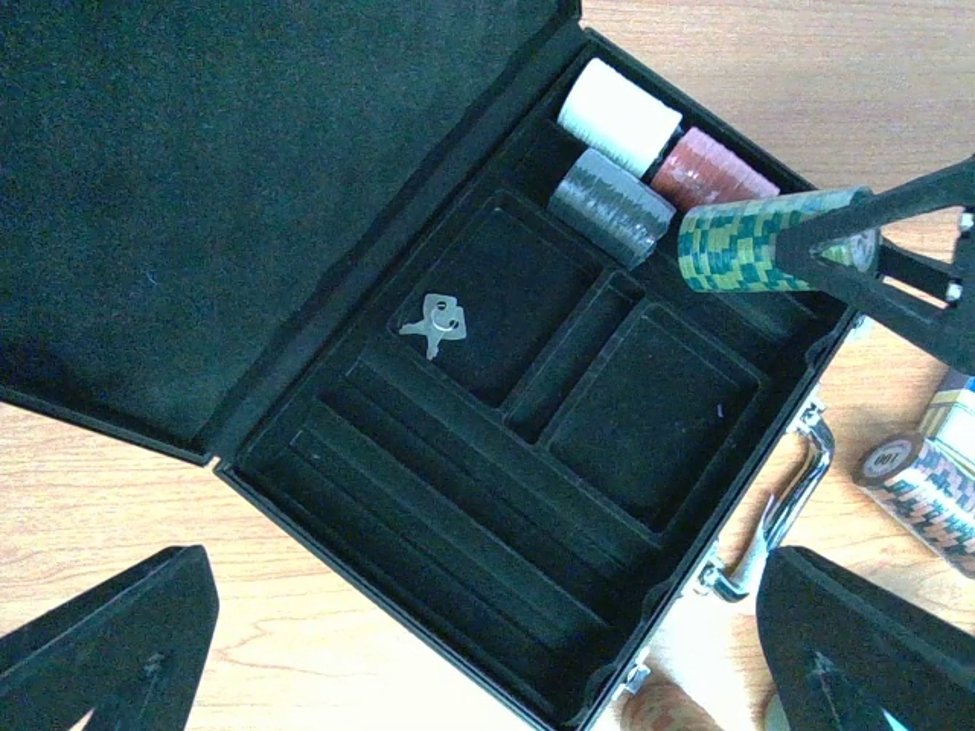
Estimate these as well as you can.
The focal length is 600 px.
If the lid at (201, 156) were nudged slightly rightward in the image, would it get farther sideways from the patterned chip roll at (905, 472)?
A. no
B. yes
A. no

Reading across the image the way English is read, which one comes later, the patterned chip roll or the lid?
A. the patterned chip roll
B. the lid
A. the patterned chip roll

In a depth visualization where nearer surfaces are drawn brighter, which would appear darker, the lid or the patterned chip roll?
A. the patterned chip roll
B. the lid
A. the patterned chip roll

